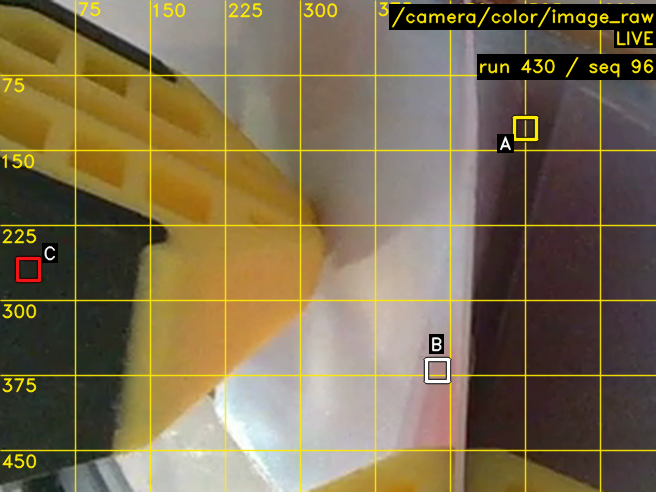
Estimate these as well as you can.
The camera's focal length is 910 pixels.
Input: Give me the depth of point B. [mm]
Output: roughly 129 mm
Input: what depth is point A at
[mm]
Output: roughly 113 mm
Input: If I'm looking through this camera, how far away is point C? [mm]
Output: roughly 112 mm
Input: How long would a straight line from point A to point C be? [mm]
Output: roughly 62 mm
